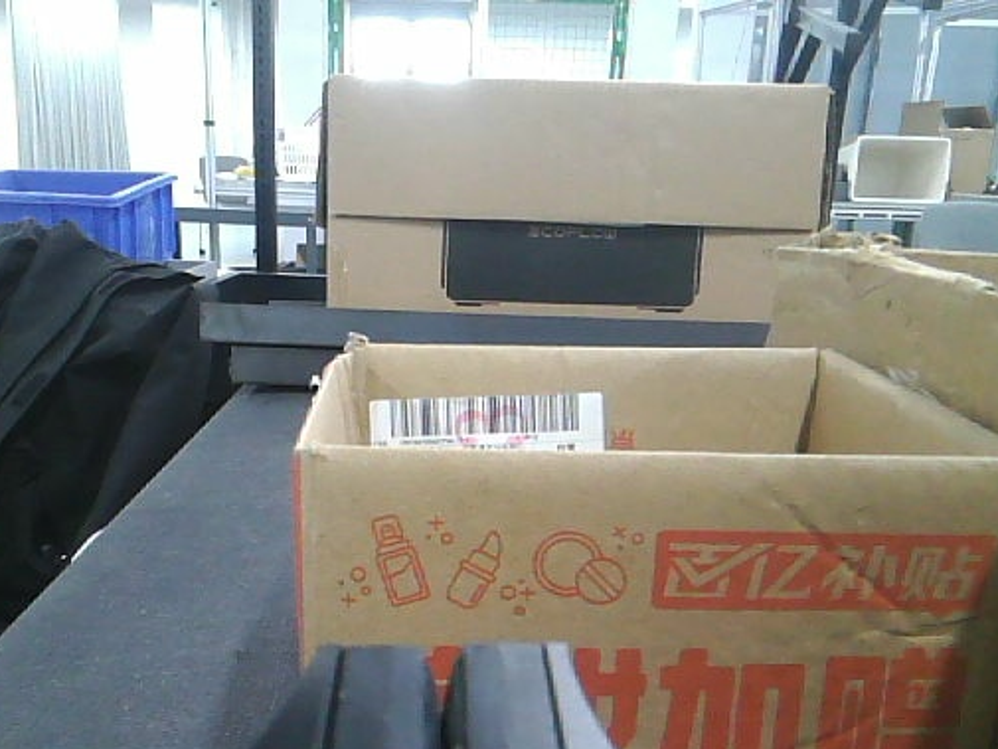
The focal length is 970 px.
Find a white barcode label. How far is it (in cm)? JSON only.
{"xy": [568, 419], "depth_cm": 39.5}
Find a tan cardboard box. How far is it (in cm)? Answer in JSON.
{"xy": [777, 578], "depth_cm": 26.6}
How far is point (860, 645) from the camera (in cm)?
27.2
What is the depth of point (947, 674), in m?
0.28
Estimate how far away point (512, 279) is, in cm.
93.8
